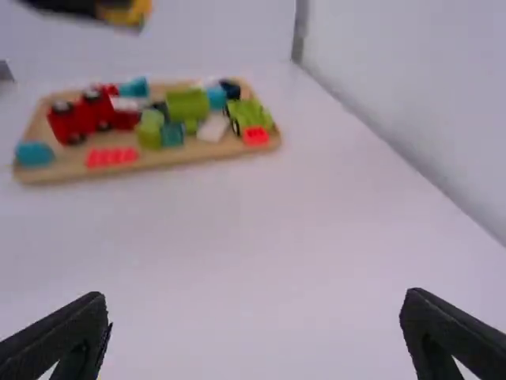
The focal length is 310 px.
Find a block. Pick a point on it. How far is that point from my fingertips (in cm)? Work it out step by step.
Where the fingertips would meet: at (256, 307), depth ≈ 9.5 cm
Block: at (32, 153), depth ≈ 40.6 cm
Forward = object depth - fingertip depth = 40.6 - 9.5 = 31.1 cm
Right of the fingertips ≈ -29.3 cm
Down from the fingertips ≈ -8.7 cm
Total distance = √(forward² + right² + down²) = √(31.1² + (-29.3)² + (-8.7)²) = 43.6 cm
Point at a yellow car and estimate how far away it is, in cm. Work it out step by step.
Location: (132, 16)
Edges: (96, 13), (149, 13)
Apparent span = 149 - 96 = 53 px
Actual span ≈ 3.5 cm
Depth = focal length × actual span / apparent span = 310 × 3.5 / 53 = 20.5 cm
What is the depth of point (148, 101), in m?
0.579
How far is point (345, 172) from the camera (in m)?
0.450
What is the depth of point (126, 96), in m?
0.560
